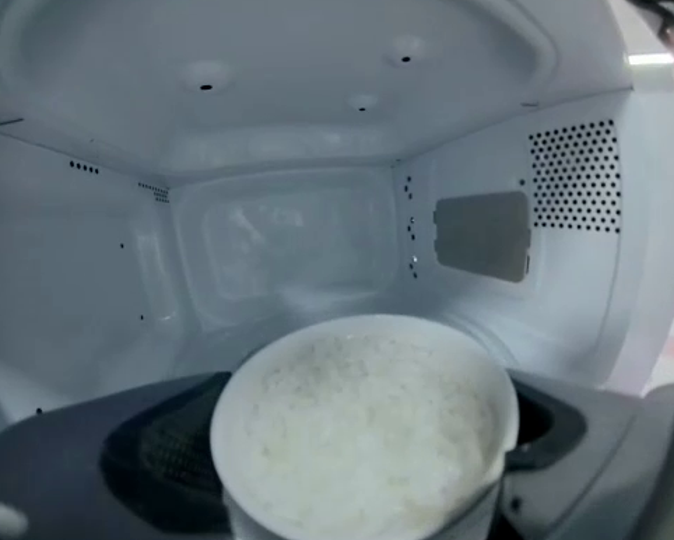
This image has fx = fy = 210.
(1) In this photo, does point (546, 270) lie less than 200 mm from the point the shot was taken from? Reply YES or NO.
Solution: YES
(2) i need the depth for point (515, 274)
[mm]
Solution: 123 mm
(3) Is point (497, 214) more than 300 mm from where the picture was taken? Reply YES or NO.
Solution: NO
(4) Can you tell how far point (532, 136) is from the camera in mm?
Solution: 87 mm
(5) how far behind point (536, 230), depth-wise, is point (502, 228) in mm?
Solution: 26 mm
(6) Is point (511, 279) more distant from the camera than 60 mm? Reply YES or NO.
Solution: YES
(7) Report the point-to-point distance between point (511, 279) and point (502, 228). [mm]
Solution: 39 mm
